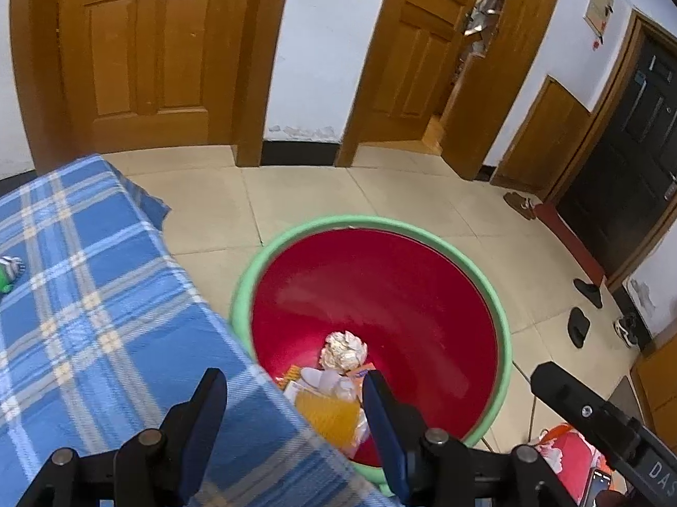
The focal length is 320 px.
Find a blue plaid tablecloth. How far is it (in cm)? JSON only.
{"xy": [45, 366], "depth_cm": 14.5}
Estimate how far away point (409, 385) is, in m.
0.392
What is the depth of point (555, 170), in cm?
167.7
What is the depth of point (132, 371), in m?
0.159
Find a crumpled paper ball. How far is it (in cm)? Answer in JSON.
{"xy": [343, 351], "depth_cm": 43.3}
